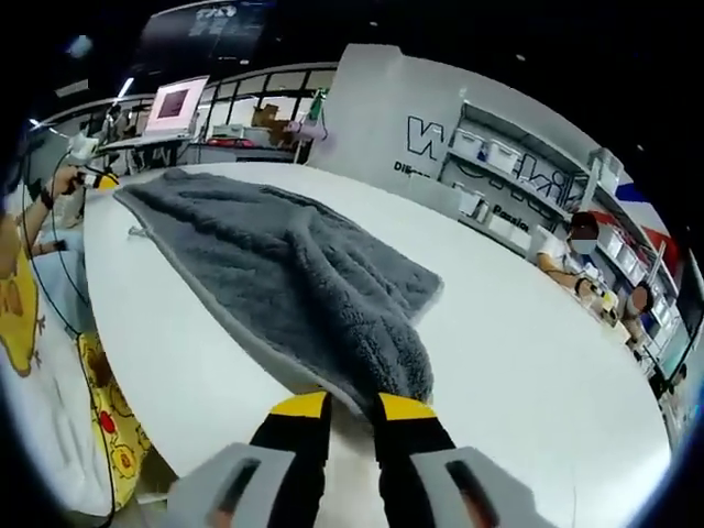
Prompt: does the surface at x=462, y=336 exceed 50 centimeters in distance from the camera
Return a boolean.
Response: false

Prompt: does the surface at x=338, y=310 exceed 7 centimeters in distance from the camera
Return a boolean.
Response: true

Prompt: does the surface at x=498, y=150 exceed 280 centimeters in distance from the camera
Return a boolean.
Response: false

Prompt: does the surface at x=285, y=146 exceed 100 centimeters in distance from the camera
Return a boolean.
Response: true

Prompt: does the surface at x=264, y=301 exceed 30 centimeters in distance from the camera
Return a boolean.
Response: false

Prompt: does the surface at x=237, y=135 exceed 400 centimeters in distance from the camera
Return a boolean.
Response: false

